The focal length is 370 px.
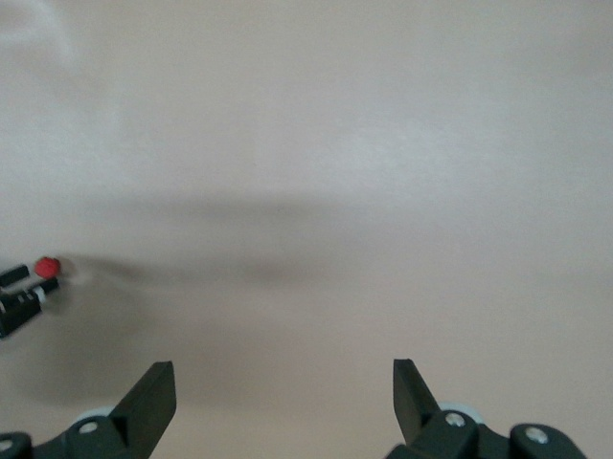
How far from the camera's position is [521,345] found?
1.782 feet

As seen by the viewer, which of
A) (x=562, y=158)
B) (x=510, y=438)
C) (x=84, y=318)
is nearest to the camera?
(x=510, y=438)

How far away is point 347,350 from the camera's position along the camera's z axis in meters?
0.565

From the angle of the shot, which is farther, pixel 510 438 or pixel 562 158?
pixel 562 158

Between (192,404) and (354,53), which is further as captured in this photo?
(192,404)

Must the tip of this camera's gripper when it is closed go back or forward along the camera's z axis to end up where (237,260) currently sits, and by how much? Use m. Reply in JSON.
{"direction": "forward", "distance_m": 0.394}

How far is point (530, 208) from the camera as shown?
1.689ft

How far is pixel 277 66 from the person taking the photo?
0.515 metres

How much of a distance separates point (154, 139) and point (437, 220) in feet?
1.400

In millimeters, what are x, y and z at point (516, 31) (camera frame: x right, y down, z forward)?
(274, -264, 484)

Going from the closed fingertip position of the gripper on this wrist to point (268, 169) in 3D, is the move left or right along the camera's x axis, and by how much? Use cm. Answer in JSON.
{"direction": "left", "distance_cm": 4.7}

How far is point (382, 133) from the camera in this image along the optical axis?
1.694ft

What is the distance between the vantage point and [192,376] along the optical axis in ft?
1.936

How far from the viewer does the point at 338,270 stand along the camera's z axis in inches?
21.60

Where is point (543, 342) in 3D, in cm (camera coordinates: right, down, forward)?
(34.5, 16.5, 54.0)

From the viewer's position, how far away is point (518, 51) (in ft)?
1.600

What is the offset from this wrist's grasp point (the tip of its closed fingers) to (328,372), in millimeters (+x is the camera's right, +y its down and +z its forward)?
(40, 160, 409)

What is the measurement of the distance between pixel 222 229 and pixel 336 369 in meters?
0.277

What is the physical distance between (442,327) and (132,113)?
1.823 feet

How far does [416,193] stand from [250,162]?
24.1 cm

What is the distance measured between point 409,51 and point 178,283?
0.474m

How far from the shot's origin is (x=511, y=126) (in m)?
0.502

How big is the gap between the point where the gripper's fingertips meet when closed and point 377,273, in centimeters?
39.7

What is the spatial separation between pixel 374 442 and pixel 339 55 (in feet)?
1.916

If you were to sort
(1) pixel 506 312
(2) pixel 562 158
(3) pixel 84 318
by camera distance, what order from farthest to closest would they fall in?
(3) pixel 84 318
(1) pixel 506 312
(2) pixel 562 158

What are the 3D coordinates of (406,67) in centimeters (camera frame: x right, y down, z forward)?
(13.3, -22.3, 50.2)
